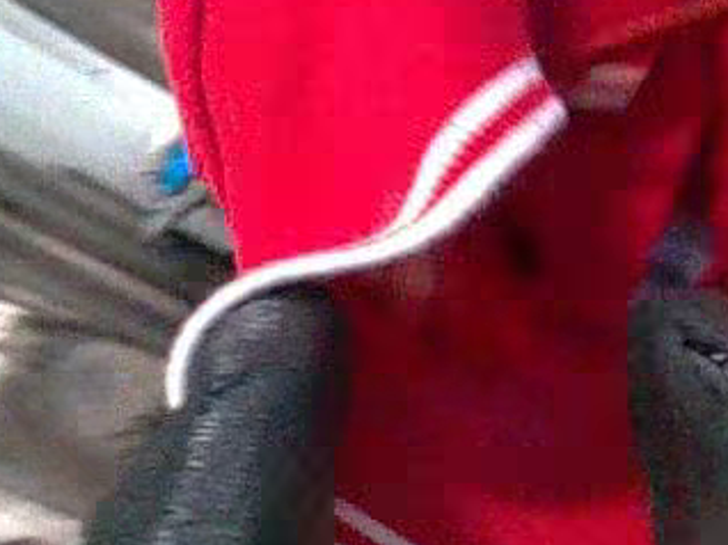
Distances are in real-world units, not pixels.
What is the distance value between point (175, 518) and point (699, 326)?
0.155ft

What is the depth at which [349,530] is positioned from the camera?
0.101 metres

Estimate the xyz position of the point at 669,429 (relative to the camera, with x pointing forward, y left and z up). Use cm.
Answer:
(8.0, -2.6, -1.4)

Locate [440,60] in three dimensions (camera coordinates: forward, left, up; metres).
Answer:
(0.110, -0.009, 0.025)

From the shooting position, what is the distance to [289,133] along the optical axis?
118 mm

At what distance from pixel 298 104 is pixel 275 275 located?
1.29 inches

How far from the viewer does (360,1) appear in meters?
0.117

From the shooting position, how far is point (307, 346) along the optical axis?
0.276 ft

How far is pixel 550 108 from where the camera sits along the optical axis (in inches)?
4.17

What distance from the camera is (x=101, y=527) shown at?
66 mm

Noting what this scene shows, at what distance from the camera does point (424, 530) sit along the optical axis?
10.7 centimetres

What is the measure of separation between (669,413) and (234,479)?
0.038 m

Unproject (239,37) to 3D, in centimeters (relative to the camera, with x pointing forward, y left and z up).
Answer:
(12.4, 1.6, 3.1)

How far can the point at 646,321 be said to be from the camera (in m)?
0.086

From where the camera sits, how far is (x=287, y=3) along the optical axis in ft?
0.397
